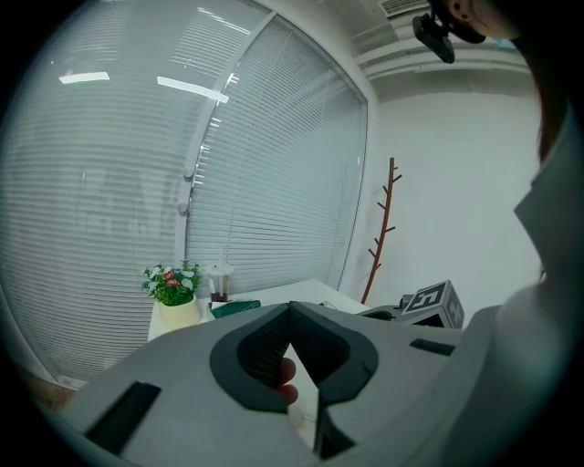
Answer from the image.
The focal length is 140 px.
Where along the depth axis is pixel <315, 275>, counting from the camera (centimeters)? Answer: 86.5 centimeters
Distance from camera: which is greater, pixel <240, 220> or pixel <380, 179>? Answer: Pixel <380, 179>
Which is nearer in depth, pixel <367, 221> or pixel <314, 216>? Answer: Pixel <314, 216>
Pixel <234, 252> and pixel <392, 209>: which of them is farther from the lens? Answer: Pixel <392, 209>
